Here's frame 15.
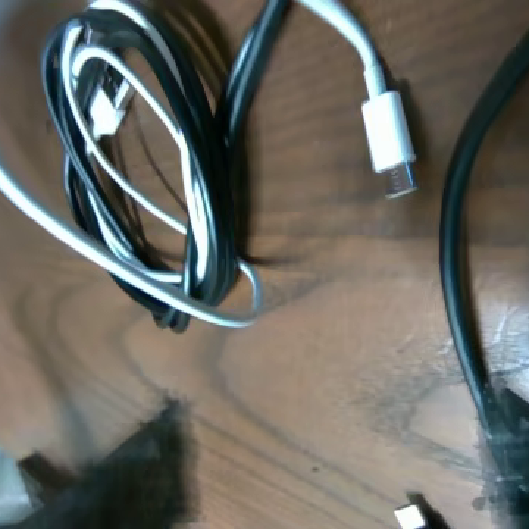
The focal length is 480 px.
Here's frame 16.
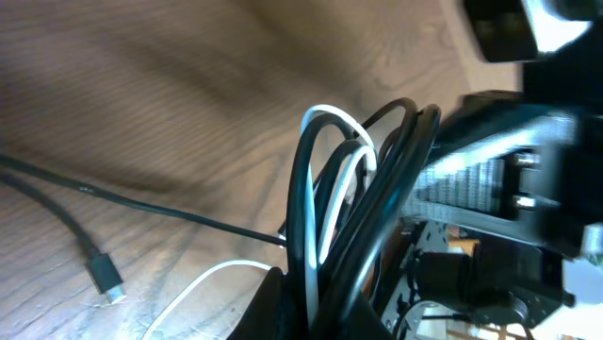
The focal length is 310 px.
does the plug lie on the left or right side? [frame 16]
Left

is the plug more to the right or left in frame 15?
Right

